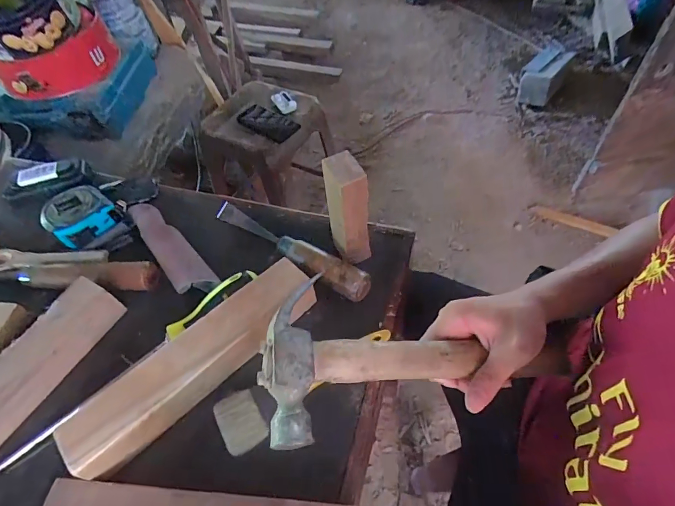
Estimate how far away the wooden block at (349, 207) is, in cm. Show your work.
Endpoints: (342, 151), (357, 263)
Real size ≈ 11.9 cm
Size in the image = √((357 − 342)² + (263 − 151)²) = 113 px
Focal length ≈ 400 px
Distance = focal length × real size / size in the image = 400 × 11.9 / 113 = 42.1 cm
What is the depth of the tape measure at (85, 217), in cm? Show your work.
Endpoints: (39, 218), (127, 218)
Real size ≈ 10.7 cm
Size in the image = 127 − 39 = 88 px
Distance = focal length × real size / size in the image = 400 × 10.7 / 88 = 48.6 cm
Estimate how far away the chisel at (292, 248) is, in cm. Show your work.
Endpoints: (223, 203), (368, 293)
Real size ≈ 19.7 cm
Size in the image = √((368 − 223)² + (293 − 203)²) = 171 px
Distance = focal length × real size / size in the image = 400 × 19.7 / 171 = 46.1 cm
